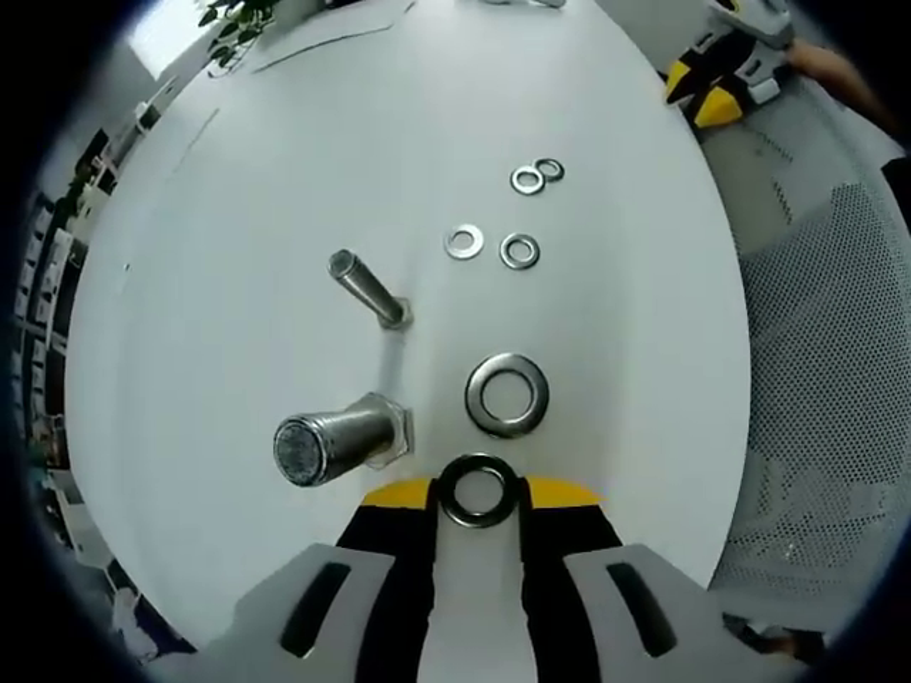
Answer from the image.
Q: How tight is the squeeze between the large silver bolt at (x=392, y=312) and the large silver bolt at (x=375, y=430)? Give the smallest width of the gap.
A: about 3.0cm
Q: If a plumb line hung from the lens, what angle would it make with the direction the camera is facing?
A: about 11 degrees
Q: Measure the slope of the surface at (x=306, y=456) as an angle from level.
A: about 5 degrees
